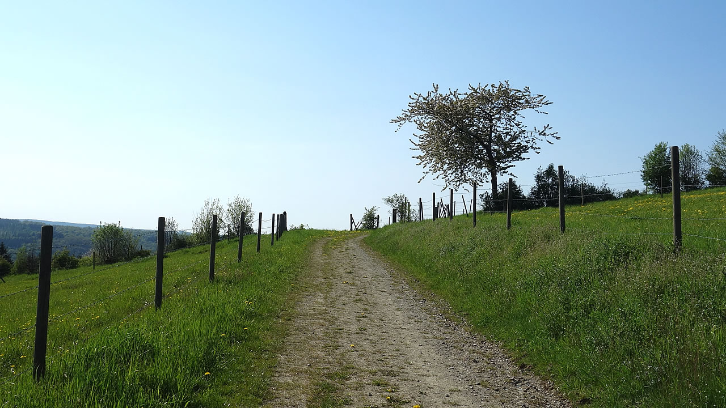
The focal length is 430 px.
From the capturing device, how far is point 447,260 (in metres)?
14.9

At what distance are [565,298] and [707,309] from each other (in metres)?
2.26

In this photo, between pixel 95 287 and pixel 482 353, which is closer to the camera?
pixel 482 353

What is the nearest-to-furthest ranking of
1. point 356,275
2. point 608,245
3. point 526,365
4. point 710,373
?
point 710,373 < point 526,365 < point 608,245 < point 356,275

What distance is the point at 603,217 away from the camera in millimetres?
18438

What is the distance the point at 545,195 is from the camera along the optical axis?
3972 centimetres

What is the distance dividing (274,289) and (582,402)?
8.79m

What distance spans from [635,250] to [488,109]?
104ft

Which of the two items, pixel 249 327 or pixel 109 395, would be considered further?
pixel 249 327

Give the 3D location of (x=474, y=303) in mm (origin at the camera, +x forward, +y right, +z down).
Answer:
(10125, 2646, 2363)

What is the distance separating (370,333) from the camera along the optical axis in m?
8.72

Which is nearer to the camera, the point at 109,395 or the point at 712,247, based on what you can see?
the point at 109,395

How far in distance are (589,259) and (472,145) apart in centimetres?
2969

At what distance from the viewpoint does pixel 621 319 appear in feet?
20.9

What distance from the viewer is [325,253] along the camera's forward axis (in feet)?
73.6

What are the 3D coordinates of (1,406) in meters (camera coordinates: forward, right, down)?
(4.48, -3.80, 2.13)

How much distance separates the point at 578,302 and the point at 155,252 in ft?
234

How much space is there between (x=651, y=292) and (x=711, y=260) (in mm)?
1571

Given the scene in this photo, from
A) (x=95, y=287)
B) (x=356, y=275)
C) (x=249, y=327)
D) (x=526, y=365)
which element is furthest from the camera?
(x=95, y=287)

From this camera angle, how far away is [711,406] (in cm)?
445

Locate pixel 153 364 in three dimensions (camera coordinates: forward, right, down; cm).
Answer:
(589, -289, 222)

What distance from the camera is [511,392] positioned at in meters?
5.93

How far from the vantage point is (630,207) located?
23.4 metres
